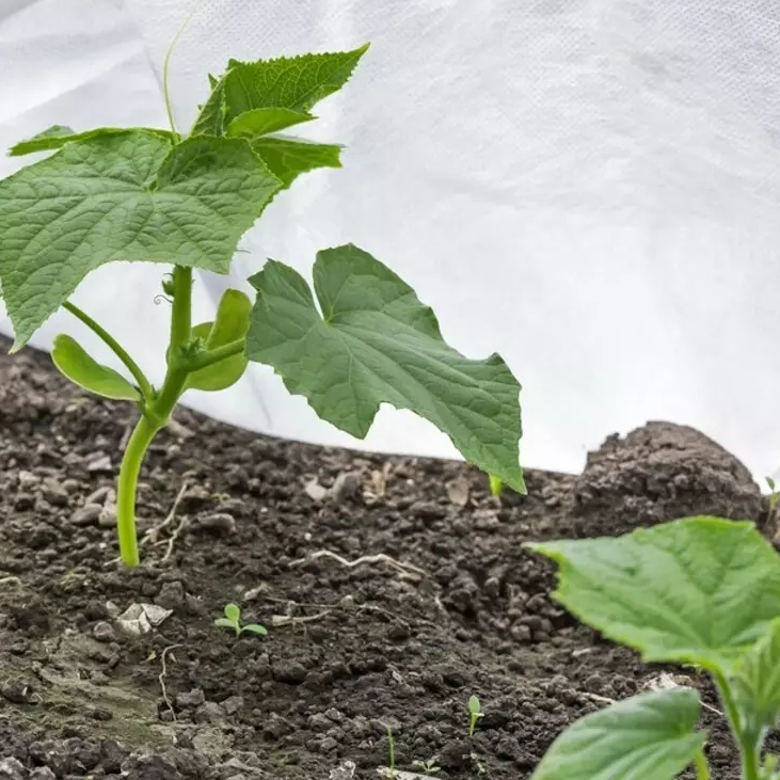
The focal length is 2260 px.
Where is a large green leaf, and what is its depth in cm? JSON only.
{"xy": [120, 213], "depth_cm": 67.3}
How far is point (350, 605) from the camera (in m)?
0.79
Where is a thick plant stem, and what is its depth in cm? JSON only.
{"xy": [154, 414], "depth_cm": 75.6}
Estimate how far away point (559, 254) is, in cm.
86.6
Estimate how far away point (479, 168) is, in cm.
85.5
